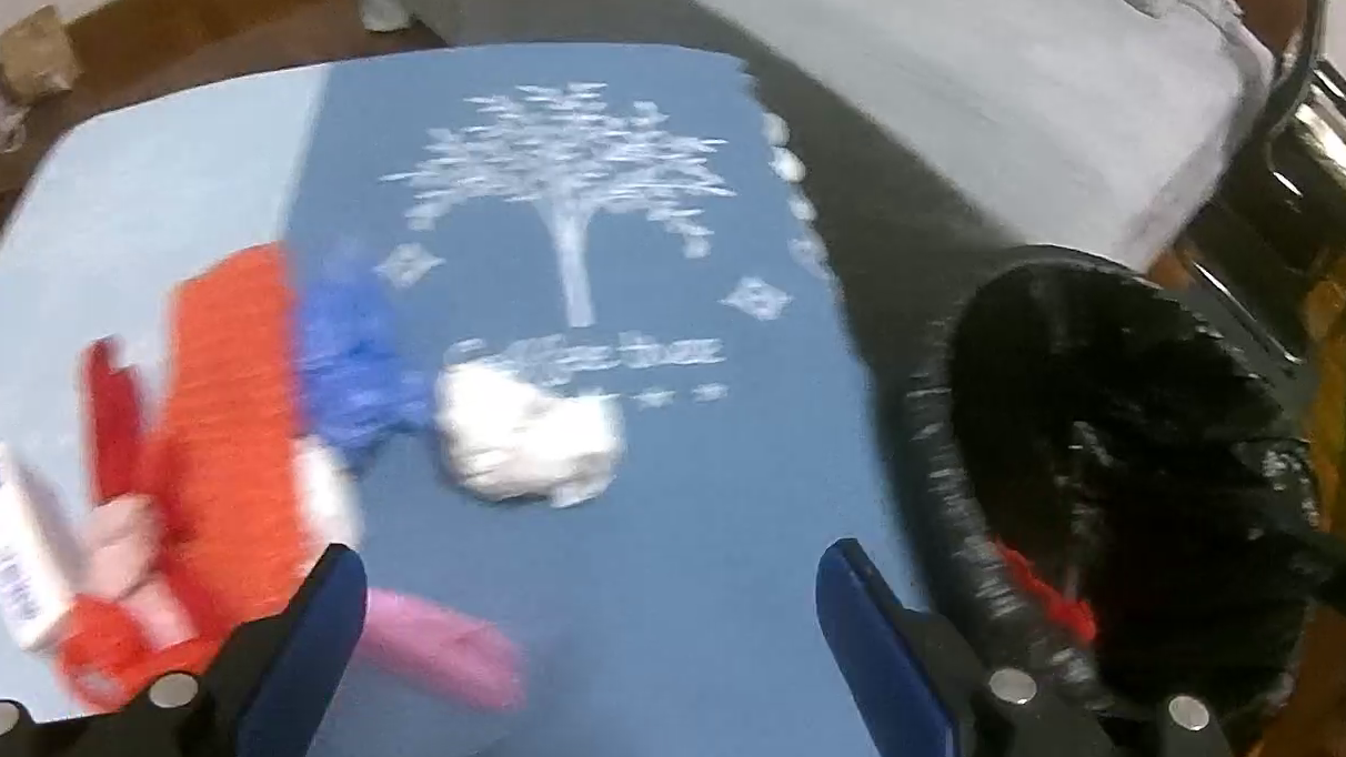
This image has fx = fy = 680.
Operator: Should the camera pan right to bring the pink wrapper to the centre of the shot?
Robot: no
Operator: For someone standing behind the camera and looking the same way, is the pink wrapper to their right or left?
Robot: left
